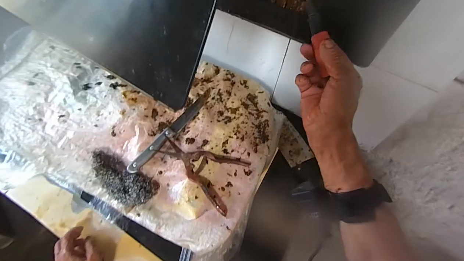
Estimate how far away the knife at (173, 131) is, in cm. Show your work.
Edges: (128, 171), (210, 93)
Physical size across the line of sight ~ 24.5 cm
Apparent size = sqrt((210 - 128)**2 + (171 - 93)**2) = 113 px
Focal length ~ 230 px
Depth = focal length * physical size / apparent size = 230 * 24.5 / 113 = 49.9 cm
